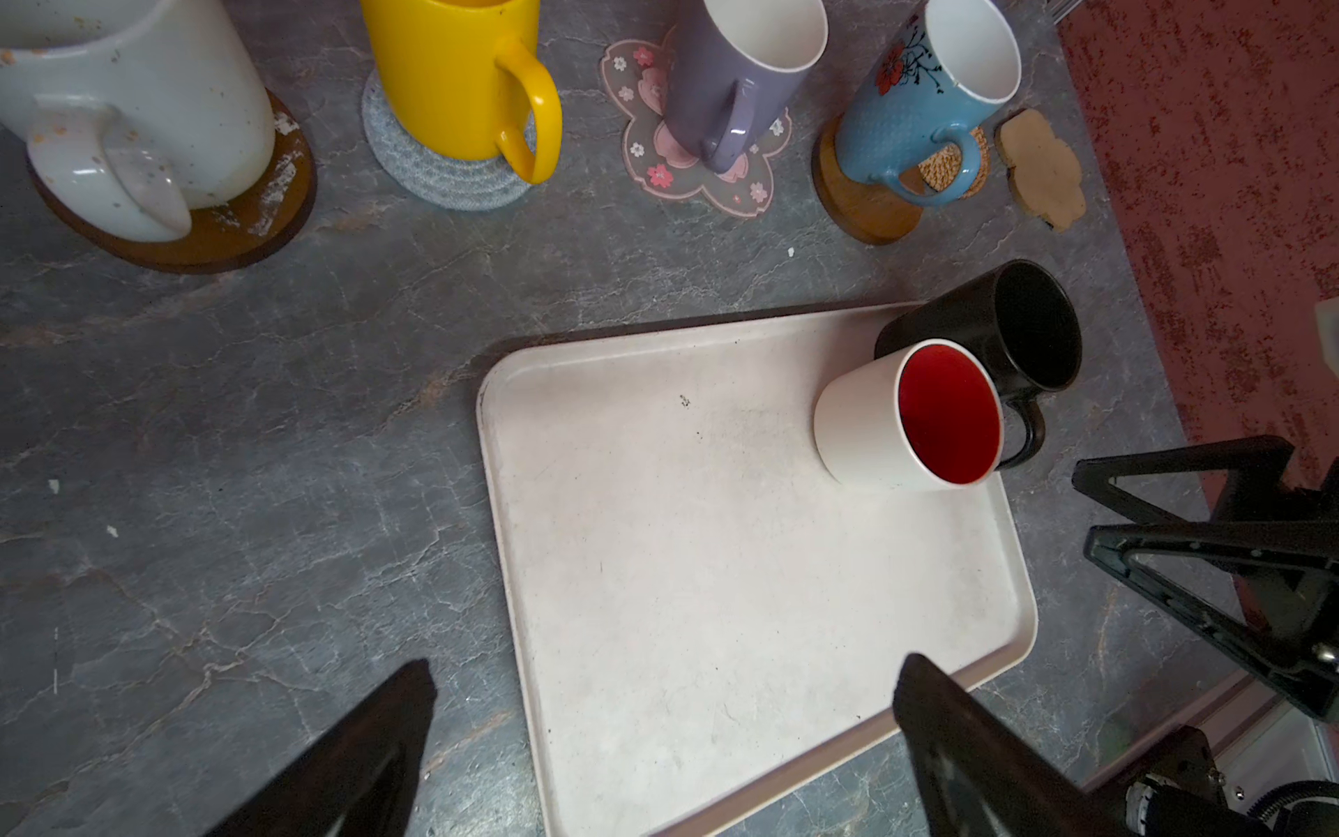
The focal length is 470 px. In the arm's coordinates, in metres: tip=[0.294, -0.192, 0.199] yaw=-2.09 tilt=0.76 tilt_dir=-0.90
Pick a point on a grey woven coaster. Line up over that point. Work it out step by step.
Grey woven coaster: pixel (462, 184)
Spot straight below the gripper: (554, 585)
Error right in the picture ≈ -0.066 m
Error up in the picture ≈ 0.219 m
Picture right, in the arm's axes = (cos(yaw), sin(yaw)) = (cos(-2.09), sin(-2.09)) = (-0.496, -0.868)
Picture up, in the arm's axes = (-sin(yaw), cos(yaw)) = (0.868, -0.496)
Move = error right × picture right + error up × picture up = -0.066 × (-0.496, -0.868) + 0.219 × (0.868, -0.496) = (0.223, -0.051) m
Target = tip + move = (0.294, -0.192) + (0.223, -0.051) = (0.517, -0.243) m
Distance to move = √(0.223² + (-0.051)²) = 0.229 m
Already lined up (within 0.02 m)? 0.229 ≥ 0.02, so no
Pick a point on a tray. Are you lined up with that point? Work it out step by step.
Tray: pixel (727, 594)
Spot straight below the gripper: (554, 585)
Error right in the picture ≈ 0.109 m
Error up in the picture ≈ -0.009 m
Picture right, in the arm's axes = (cos(yaw), sin(yaw)) = (cos(-2.09), sin(-2.09)) = (-0.496, -0.868)
Picture up, in the arm's axes = (-sin(yaw), cos(yaw)) = (0.868, -0.496)
Move = error right × picture right + error up × picture up = 0.109 × (-0.496, -0.868) + (-0.009) × (0.868, -0.496) = (-0.062, -0.090) m
Target = tip + move = (0.294, -0.192) + (-0.062, -0.090) = (0.232, -0.282) m
Distance to move = √((-0.062)² + (-0.090)²) = 0.109 m
Lined up (within 0.02 m)? 0.109 ≥ 0.02, so no
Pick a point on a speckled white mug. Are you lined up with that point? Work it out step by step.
Speckled white mug: pixel (132, 91)
Spot straight below the gripper: (554, 585)
Error right in the picture ≈ -0.165 m
Error up in the picture ≈ 0.170 m
Picture right, in the arm's axes = (cos(yaw), sin(yaw)) = (cos(-2.09), sin(-2.09)) = (-0.496, -0.868)
Picture up, in the arm's axes = (-sin(yaw), cos(yaw)) = (0.868, -0.496)
Move = error right × picture right + error up × picture up = -0.165 × (-0.496, -0.868) + 0.170 × (0.868, -0.496) = (0.229, 0.059) m
Target = tip + move = (0.294, -0.192) + (0.229, 0.059) = (0.523, -0.133) m
Distance to move = √(0.229² + 0.059²) = 0.236 m
Lined up (within 0.02 m)? 0.236 ≥ 0.02, so no
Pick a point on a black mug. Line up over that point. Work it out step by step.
Black mug: pixel (983, 312)
Spot straight below the gripper: (554, 585)
Error right in the picture ≈ 0.241 m
Error up in the picture ≈ 0.150 m
Picture right, in the arm's axes = (cos(yaw), sin(yaw)) = (cos(-2.09), sin(-2.09)) = (-0.496, -0.868)
Picture up, in the arm's axes = (-sin(yaw), cos(yaw)) = (0.868, -0.496)
Move = error right × picture right + error up × picture up = 0.241 × (-0.496, -0.868) + 0.150 × (0.868, -0.496) = (0.011, -0.284) m
Target = tip + move = (0.294, -0.192) + (0.011, -0.284) = (0.305, -0.476) m
Distance to move = √(0.011² + (-0.284)²) = 0.284 m
Already lined up (within 0.02 m)? 0.284 ≥ 0.02, so no
